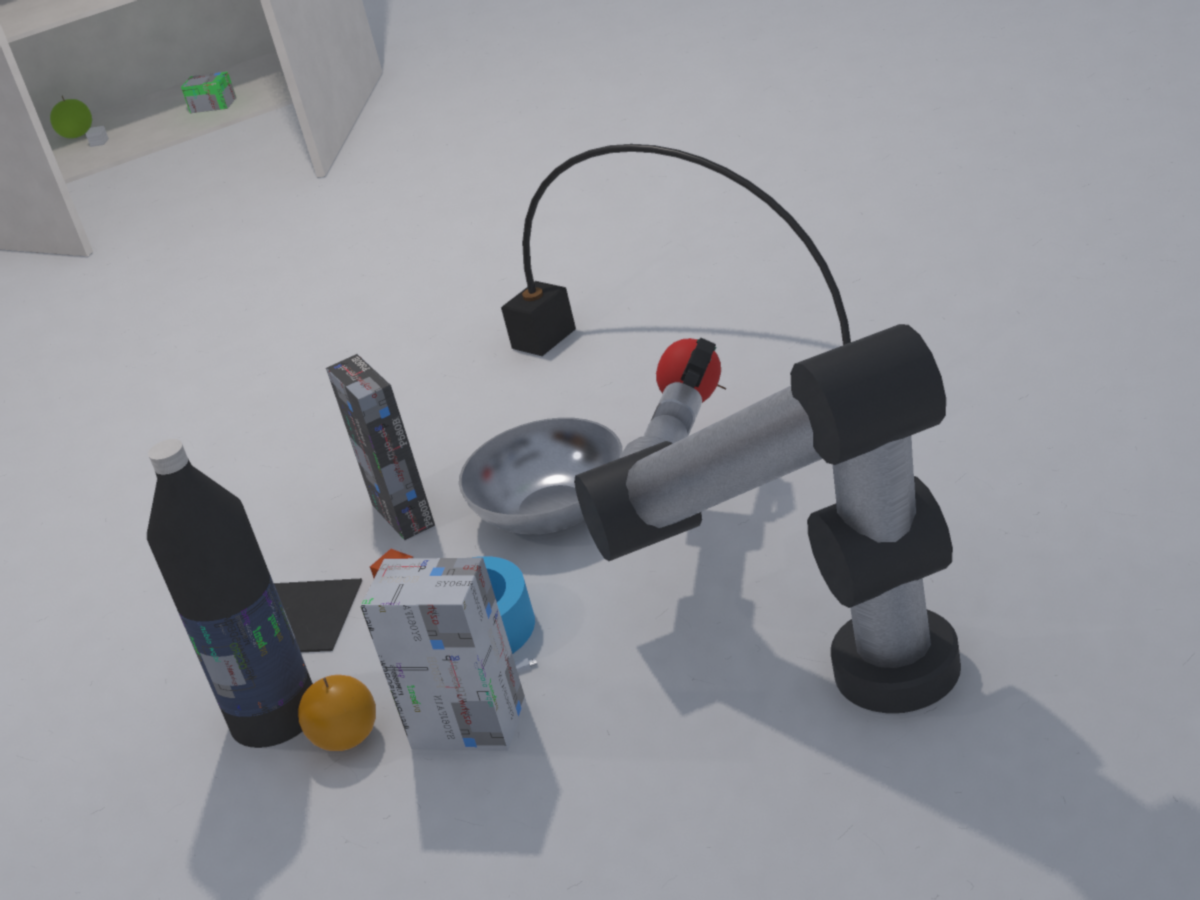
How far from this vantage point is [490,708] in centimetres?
152.1

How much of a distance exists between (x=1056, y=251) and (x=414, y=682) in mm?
997

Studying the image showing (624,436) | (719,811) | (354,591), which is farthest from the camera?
(624,436)

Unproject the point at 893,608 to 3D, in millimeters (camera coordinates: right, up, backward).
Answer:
(245, -132, -1450)

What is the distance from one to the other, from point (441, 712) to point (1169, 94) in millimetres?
1416

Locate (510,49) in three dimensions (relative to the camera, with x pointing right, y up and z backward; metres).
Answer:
(-0.154, 0.691, -3.002)

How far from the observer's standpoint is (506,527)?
1.769m

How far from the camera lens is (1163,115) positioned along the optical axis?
2.307 metres

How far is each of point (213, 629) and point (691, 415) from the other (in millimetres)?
501

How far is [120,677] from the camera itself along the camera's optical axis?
175.2cm

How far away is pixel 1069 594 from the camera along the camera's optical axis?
157.0cm

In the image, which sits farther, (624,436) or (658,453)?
(624,436)

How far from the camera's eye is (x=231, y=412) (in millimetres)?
2152

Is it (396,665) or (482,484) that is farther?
(482,484)

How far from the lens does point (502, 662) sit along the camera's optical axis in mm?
1542

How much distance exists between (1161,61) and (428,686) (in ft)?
4.974

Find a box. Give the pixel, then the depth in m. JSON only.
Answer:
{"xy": [381, 445], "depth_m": 1.786}

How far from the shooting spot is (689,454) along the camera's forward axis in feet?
4.861
